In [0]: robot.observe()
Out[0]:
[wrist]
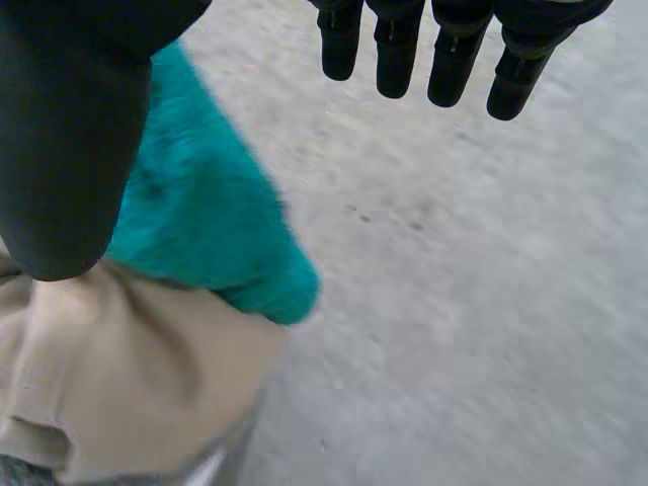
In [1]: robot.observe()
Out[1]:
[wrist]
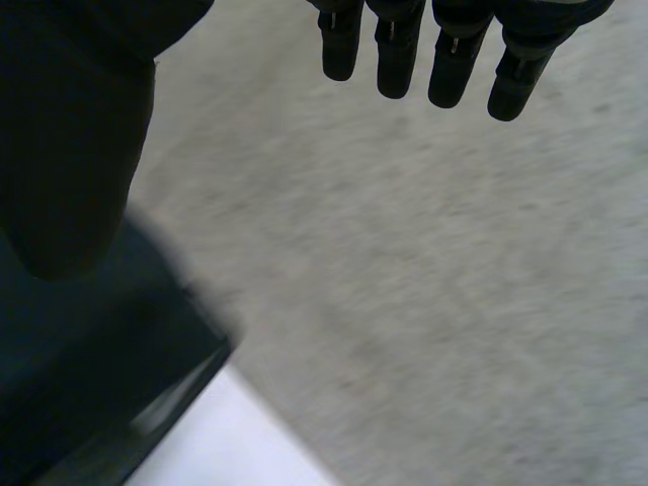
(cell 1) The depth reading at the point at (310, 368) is 55 centimeters.
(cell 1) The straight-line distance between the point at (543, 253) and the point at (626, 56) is 27 centimeters.
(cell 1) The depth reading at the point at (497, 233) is 52 centimeters.
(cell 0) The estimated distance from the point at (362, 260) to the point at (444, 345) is 17 centimeters.
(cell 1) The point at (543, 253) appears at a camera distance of 52 centimeters.
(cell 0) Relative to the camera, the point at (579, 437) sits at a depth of 55 centimeters.
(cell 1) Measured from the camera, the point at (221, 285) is 55 centimeters away.
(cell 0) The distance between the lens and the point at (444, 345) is 56 centimeters.
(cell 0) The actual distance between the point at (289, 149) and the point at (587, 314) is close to 48 centimeters.
